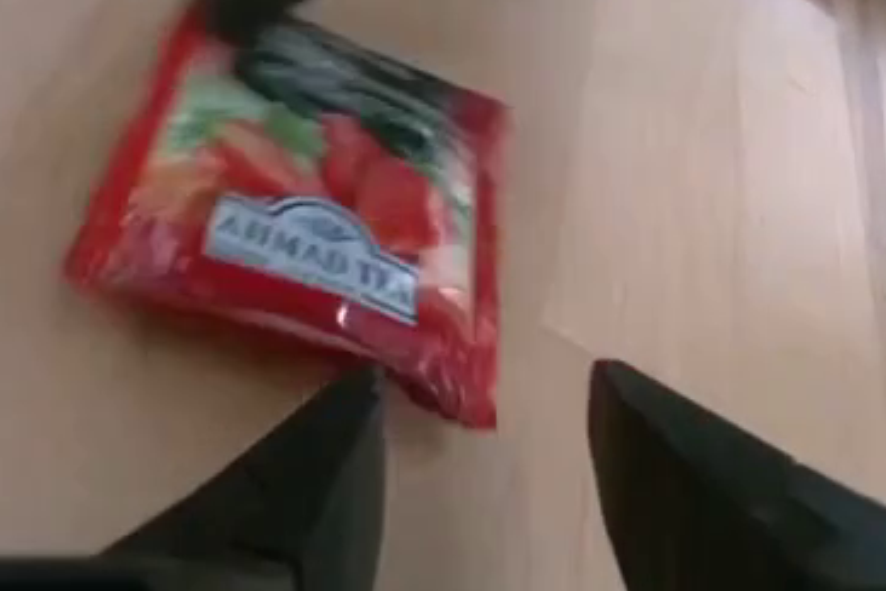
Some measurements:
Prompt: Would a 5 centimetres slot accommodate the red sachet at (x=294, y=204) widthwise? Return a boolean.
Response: False

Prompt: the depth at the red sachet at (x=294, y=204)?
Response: Approx. 11.9 centimetres

